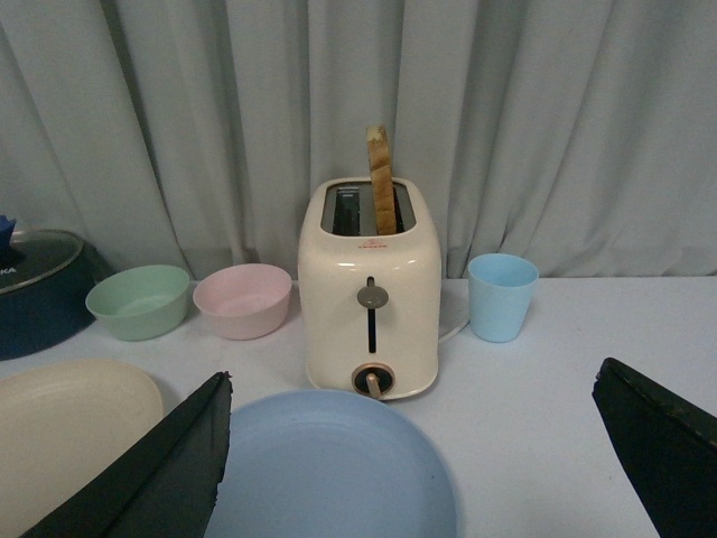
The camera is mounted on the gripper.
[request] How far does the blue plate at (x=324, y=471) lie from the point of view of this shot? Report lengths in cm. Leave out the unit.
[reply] 36
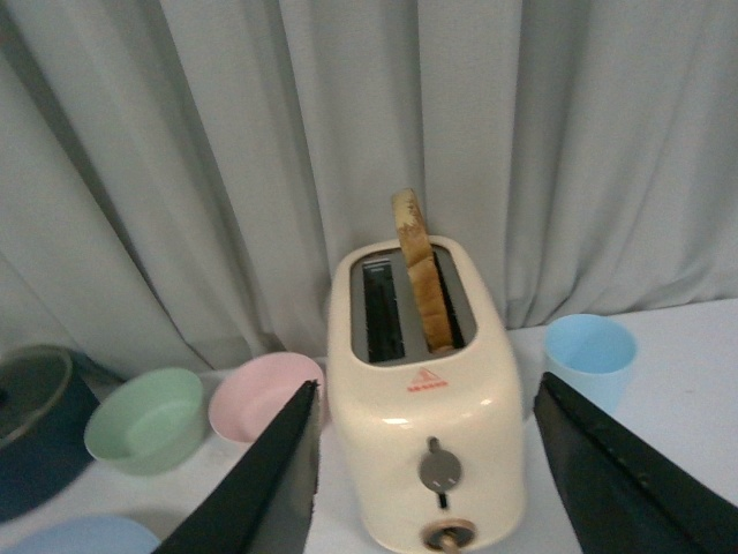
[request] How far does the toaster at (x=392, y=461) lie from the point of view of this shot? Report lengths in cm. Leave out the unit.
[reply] 28
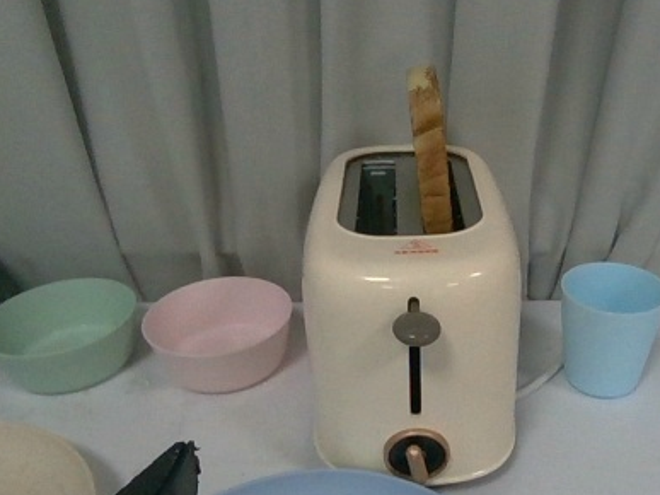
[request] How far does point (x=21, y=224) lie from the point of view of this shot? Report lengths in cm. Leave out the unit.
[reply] 60
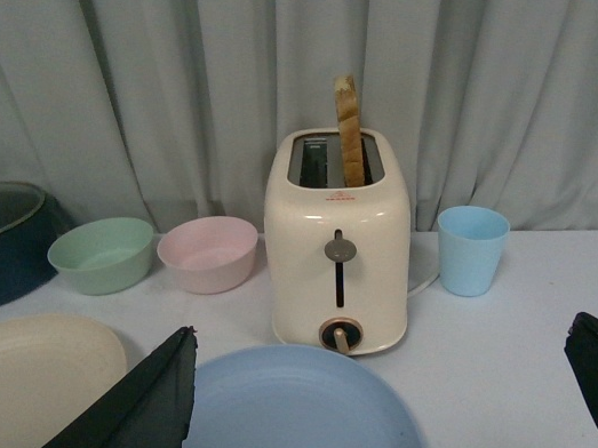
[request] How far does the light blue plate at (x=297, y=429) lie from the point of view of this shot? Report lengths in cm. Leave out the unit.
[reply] 36
